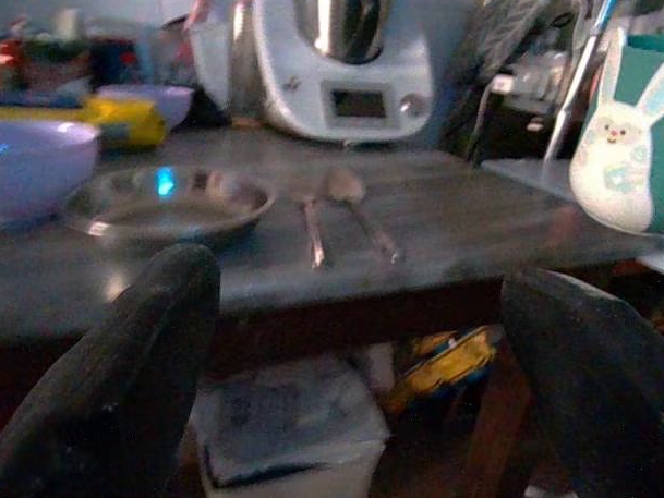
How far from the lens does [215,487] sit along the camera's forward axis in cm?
69.9

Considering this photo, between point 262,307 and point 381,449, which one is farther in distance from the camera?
point 381,449

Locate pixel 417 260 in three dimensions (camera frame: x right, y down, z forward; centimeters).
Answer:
(6.7, 1.0, 34.9)

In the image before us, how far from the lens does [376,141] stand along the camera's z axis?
70.7 cm

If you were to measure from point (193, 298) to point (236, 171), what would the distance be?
469 millimetres

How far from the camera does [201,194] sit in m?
0.401

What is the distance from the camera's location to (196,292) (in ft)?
0.279

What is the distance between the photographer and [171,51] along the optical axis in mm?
784

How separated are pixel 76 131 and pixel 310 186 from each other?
231mm

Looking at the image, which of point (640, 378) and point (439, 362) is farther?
point (439, 362)

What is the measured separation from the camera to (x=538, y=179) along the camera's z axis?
634 millimetres

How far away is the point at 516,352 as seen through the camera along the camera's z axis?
0.097m

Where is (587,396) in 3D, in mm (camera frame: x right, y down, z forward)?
(42, 24, 72)

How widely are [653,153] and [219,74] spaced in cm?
68.0

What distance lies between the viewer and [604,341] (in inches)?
2.74

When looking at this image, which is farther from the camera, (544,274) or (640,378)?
(544,274)

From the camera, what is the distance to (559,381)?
0.262 feet

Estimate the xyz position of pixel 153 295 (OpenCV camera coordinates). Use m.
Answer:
(-0.030, 0.008, 0.074)

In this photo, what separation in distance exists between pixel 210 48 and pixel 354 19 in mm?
268

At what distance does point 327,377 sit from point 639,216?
626mm

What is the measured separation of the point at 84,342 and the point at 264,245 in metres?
0.286

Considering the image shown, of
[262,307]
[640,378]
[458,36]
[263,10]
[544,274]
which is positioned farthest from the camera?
[458,36]

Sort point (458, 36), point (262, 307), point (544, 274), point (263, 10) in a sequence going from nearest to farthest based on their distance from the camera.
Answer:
point (544, 274) → point (262, 307) → point (263, 10) → point (458, 36)
